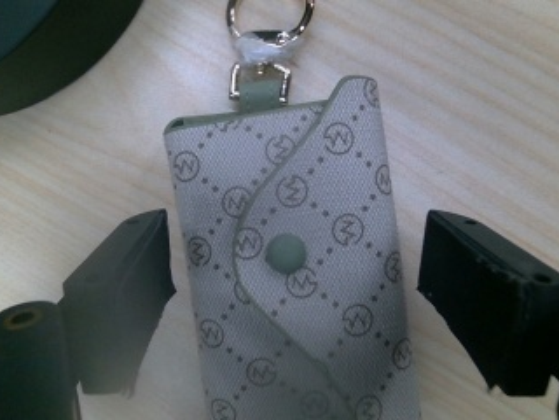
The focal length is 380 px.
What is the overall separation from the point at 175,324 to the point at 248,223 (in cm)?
5.4

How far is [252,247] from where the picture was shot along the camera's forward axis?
3.92 inches

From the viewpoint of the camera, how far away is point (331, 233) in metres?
0.10

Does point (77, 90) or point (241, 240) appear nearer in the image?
point (241, 240)

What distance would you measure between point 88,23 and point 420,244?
0.12 m

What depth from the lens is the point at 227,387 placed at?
110 millimetres

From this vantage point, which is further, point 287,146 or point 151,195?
point 151,195

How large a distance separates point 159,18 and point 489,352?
0.426 ft

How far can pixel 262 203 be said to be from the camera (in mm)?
99

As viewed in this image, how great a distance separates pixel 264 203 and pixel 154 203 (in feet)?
0.15

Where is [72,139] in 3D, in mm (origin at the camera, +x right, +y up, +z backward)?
(-70, 24, -125)

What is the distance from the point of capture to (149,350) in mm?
129

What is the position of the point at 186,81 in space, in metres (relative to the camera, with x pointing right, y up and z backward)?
(-0.031, 0.043, -0.124)

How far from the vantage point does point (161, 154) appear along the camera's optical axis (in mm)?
126

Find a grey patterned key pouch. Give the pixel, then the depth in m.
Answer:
[285,263], 0.099 m

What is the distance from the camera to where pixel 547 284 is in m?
0.07

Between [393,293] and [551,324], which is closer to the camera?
[551,324]

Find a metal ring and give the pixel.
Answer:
[268,18]

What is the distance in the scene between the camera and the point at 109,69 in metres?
0.12
